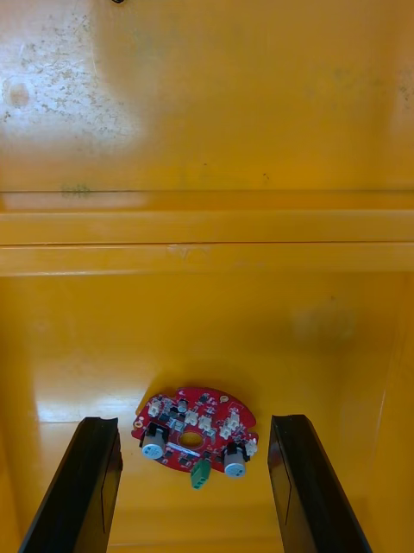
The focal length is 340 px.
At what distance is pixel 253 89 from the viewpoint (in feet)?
0.65

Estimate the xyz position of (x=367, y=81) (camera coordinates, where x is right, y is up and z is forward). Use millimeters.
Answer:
(101, 111, 200)

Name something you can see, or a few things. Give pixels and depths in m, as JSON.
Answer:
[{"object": "round red circuit board", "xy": [197, 432], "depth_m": 0.252}]

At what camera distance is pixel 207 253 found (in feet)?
0.52

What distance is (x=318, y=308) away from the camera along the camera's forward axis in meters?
0.24

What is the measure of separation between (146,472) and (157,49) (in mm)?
305

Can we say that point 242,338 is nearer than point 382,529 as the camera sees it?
Yes

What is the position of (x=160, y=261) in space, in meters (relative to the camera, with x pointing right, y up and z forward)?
(-0.018, 0.003, 0.159)

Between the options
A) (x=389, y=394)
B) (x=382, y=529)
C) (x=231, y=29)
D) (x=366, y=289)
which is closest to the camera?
(x=231, y=29)

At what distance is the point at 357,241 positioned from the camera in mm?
161

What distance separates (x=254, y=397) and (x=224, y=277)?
0.330ft

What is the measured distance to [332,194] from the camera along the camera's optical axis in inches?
8.56

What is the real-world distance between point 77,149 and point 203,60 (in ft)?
0.29

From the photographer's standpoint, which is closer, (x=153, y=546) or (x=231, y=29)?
(x=231, y=29)

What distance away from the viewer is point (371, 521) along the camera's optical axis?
295 mm

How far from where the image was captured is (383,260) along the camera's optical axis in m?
0.16

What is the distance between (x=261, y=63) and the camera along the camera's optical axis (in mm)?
195

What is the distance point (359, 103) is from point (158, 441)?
0.857ft
